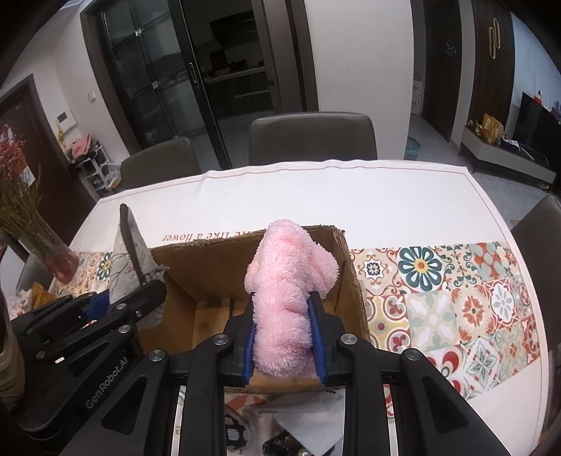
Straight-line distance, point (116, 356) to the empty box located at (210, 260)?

18.2 cm

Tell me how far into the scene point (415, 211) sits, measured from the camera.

40.4 cm

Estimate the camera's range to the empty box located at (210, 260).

24.5 cm

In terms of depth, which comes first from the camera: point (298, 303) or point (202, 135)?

Point (298, 303)

